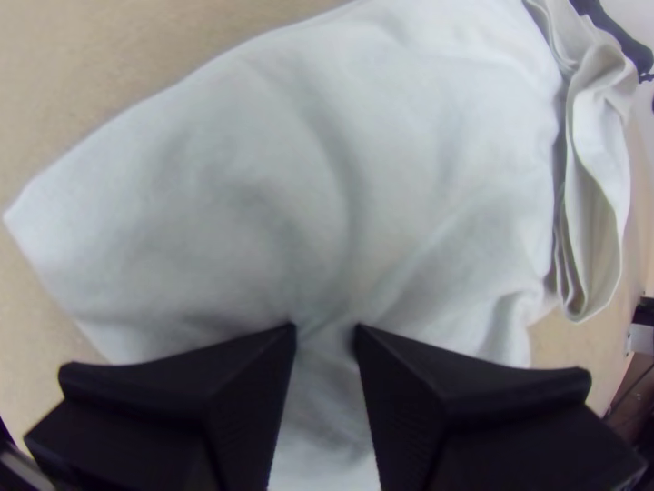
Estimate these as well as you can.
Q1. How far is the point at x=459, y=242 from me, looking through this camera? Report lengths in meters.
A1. 0.12

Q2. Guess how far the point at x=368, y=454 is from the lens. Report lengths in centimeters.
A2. 11

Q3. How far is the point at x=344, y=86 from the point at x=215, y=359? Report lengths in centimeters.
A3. 9

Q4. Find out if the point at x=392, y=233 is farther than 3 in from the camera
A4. yes

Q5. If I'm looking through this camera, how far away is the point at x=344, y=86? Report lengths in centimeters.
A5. 10

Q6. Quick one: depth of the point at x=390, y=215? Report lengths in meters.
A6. 0.11

